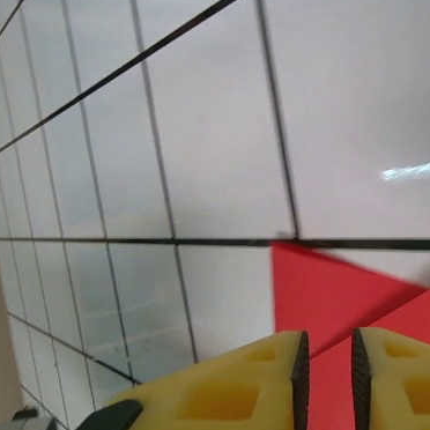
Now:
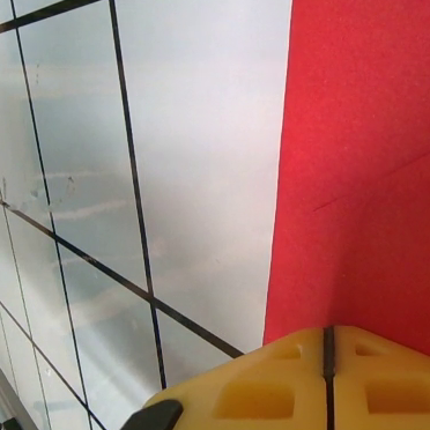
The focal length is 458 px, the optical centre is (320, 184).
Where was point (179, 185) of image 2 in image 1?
[220, 350]
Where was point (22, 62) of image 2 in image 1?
[110, 264]
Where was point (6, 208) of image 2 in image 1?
[87, 358]
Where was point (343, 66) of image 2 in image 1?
[290, 306]
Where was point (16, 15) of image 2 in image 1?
[107, 236]
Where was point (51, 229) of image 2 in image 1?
[129, 374]
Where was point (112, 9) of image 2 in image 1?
[176, 252]
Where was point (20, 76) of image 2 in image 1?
[107, 272]
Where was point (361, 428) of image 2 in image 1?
on the gripper
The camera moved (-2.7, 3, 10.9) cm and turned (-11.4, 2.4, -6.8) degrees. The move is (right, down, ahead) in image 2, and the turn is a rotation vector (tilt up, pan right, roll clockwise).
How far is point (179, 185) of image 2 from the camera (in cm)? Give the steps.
Match in image 1: (220, 350)
Lens distortion: small
With the camera's turn undone = (220, 350) rotated by (11.4, -2.4, 6.8) degrees = (192, 241)
Disparity in y = 241 − 185 = 56 px
Pixels from centre = 241 − 184 = 57 px
Depth = (focal length × move down − pixels from centre × move ahead) / disparity = (458 × 3 − 57 × 10.9) / 56 = (1374 − 621.3) / 56 = 752.7 / 56 = 13.4 cm
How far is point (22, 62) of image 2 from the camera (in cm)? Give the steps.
Match in image 1: (110, 264)
Lens distortion: too large to triangulate
Estimated depth ≈ 20.4 cm
